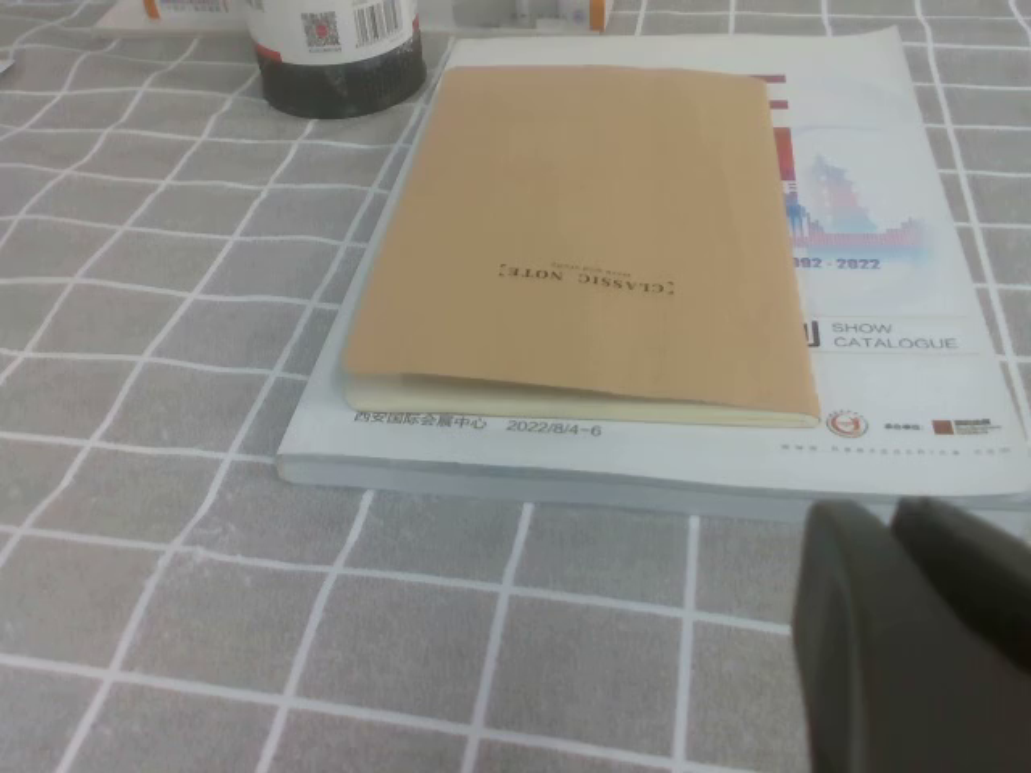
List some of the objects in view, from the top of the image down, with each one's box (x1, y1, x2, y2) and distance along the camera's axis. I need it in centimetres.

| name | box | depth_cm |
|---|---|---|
| black bottle | [246, 0, 427, 118] | 45.4 |
| white catalogue book | [277, 31, 1031, 519] | 29.3 |
| brown notebook | [343, 66, 818, 427] | 33.9 |

